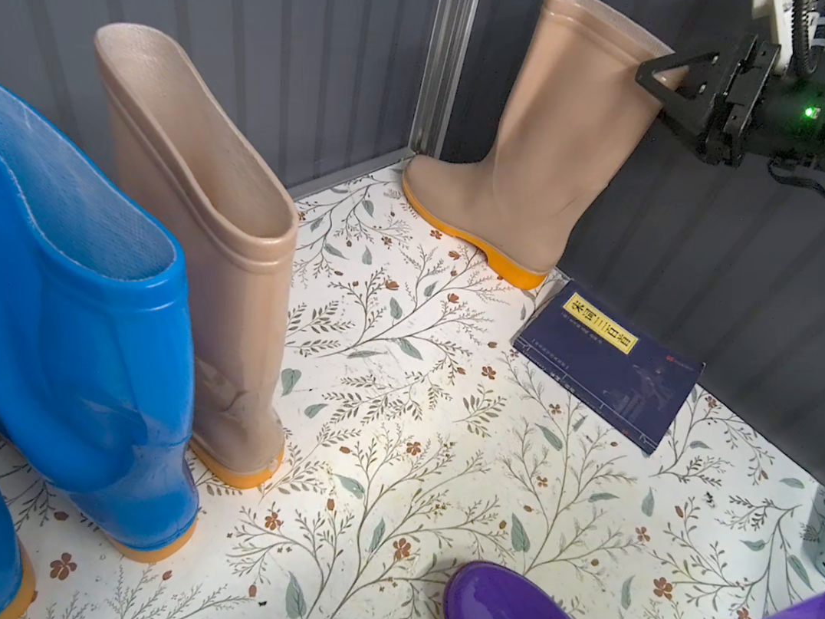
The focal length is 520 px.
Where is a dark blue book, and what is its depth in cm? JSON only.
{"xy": [612, 366], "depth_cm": 59.0}
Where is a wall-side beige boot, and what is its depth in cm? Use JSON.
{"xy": [192, 171], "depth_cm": 22.9}
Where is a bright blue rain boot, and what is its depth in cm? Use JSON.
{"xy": [50, 267], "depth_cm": 18.1}
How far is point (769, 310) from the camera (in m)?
0.592
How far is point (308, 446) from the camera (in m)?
0.457
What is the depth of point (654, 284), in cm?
67.5
